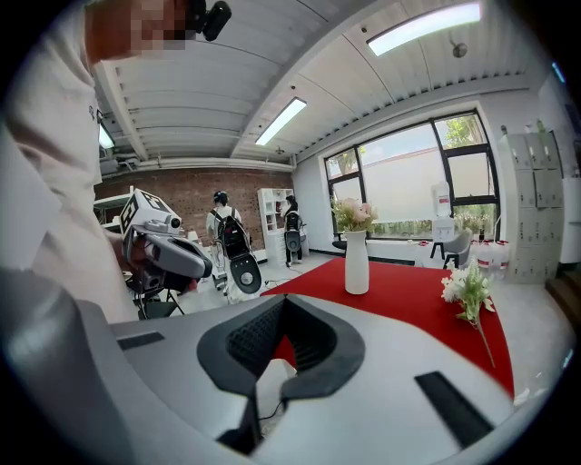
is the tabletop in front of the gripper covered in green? No, the tabletop is red.
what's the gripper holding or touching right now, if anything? Nothing, the jaws are empty.
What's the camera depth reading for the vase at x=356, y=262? 45 centimetres
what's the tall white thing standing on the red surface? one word Vase
